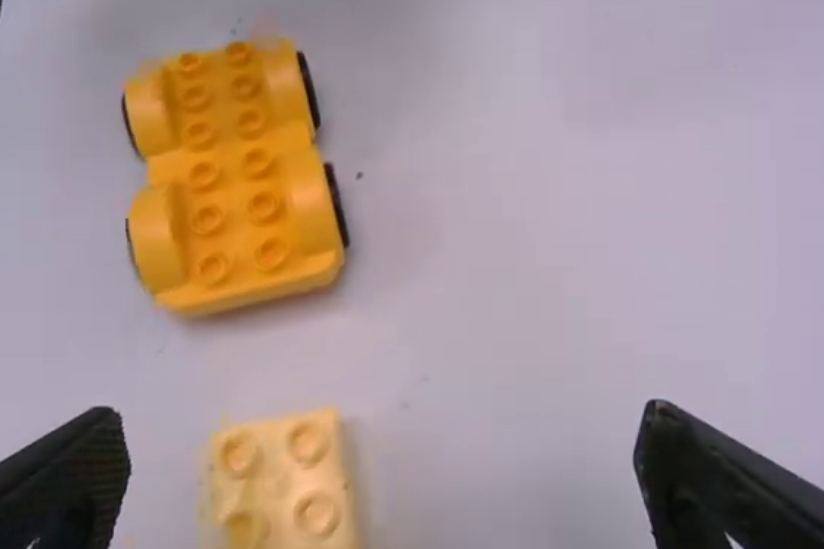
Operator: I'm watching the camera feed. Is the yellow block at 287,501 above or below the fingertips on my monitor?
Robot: below
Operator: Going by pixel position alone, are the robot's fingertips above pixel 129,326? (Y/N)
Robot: N
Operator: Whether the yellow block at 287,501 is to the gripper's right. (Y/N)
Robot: N
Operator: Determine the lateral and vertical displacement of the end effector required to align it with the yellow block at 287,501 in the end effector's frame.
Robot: 2.1 cm left; 4.4 cm down
